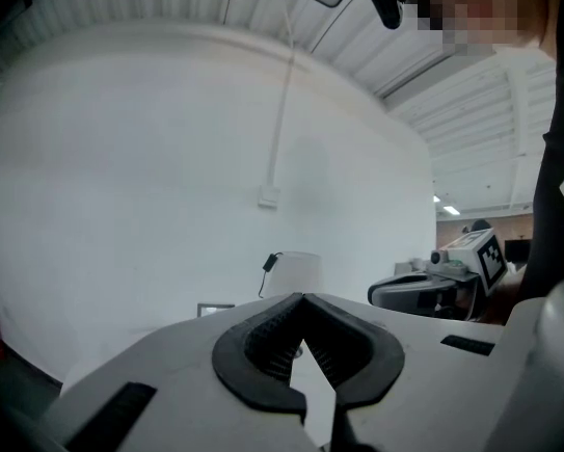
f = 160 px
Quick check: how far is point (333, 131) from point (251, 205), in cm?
72.8 centimeters
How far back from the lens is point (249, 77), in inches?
27.8 inches
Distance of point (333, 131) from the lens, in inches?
34.9 inches
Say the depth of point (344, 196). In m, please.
0.878 meters
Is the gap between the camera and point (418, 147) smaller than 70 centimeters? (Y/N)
N
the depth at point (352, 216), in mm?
892 millimeters
